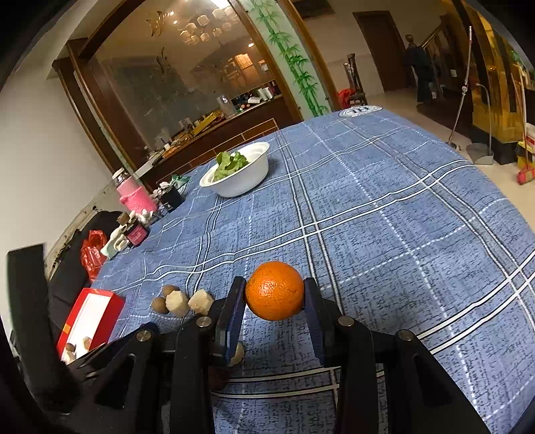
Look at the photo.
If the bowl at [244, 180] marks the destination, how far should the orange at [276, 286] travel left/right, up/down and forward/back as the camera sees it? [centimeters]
left by 5.0cm, then up by 11.2cm, then forward by 23.6cm
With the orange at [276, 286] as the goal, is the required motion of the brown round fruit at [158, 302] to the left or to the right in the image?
right
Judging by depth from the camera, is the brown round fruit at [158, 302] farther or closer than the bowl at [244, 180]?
closer
